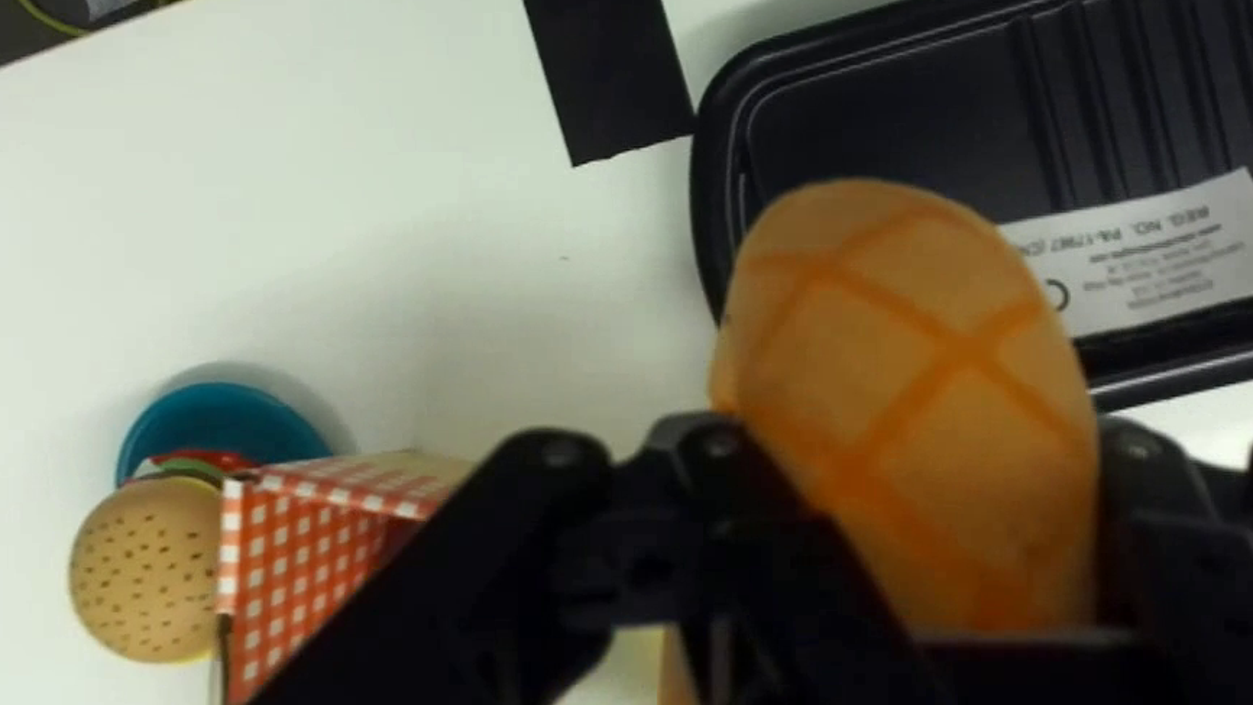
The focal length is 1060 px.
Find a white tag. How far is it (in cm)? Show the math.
Pixel: (1155, 258)
Edges: (1136, 200), (1165, 319)
Apparent size = √((1165 - 1136)² + (319 - 200)²) = 122 px
Real size ≈ 4.3 cm
Depth = focal length · real size / apparent size = 1060 · 4.3 / 122 = 37.4 cm
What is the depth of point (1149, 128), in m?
0.371
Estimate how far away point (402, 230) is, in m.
0.419
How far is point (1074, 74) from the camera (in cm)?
37.2
